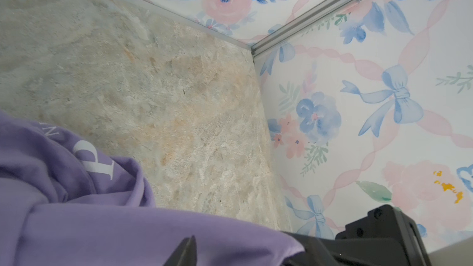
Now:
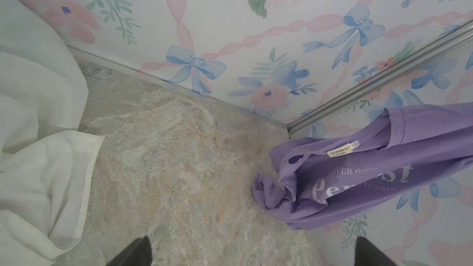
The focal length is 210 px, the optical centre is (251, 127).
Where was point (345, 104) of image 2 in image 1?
[319, 19]
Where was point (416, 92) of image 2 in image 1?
[400, 4]
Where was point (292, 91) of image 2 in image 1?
out of view
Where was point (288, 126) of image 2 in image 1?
[252, 47]
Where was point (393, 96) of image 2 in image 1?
[373, 9]
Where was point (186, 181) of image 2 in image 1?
[112, 118]
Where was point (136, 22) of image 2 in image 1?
out of view
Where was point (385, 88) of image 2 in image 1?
out of view
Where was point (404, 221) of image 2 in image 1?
[364, 146]
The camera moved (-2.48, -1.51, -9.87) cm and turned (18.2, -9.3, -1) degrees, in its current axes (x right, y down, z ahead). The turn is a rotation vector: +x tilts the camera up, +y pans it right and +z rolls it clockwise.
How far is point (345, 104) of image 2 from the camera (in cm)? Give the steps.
Match in image 1: (319, 19)
Lens distortion: small, but non-square pixels can throw off triangulation
Depth by eye ≈ 75.2 cm
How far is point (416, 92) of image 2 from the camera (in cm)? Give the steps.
Match in image 1: (400, 4)
Lens distortion: small, but non-square pixels can throw off triangulation
Depth by eye ≈ 62.4 cm
